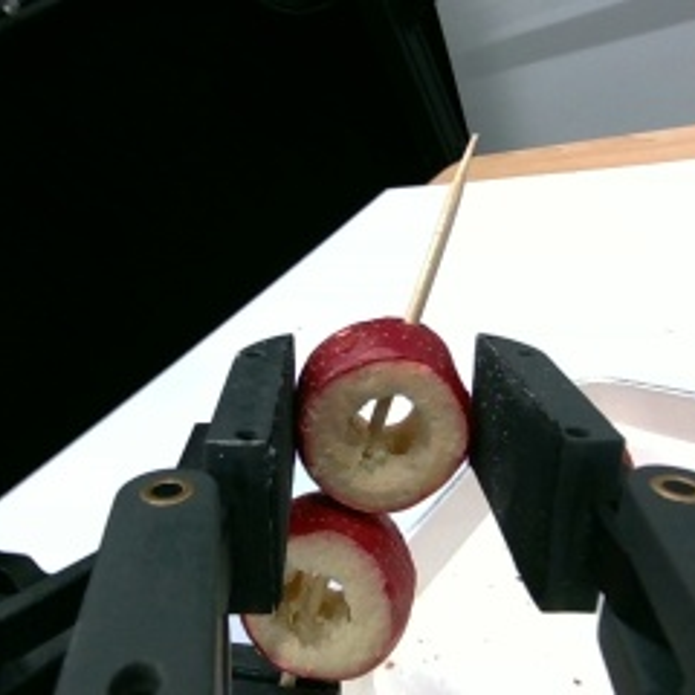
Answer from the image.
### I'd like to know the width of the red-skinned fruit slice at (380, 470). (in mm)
22 mm

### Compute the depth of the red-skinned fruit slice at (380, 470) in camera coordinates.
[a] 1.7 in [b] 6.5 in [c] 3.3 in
[c] 3.3 in

